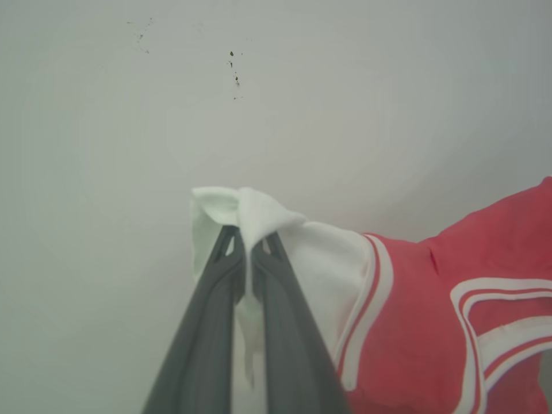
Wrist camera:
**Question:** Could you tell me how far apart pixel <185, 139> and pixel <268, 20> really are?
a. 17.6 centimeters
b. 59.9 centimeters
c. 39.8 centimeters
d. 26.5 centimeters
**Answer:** a.

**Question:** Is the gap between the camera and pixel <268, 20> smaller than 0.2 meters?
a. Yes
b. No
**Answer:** b.

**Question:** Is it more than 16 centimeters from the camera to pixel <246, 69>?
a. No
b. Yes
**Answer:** b.

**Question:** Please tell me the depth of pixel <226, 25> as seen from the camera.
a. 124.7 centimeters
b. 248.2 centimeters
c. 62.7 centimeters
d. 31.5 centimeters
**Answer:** d.

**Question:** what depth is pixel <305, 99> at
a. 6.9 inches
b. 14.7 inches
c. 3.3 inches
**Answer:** b.

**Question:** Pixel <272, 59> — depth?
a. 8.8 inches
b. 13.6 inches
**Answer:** b.

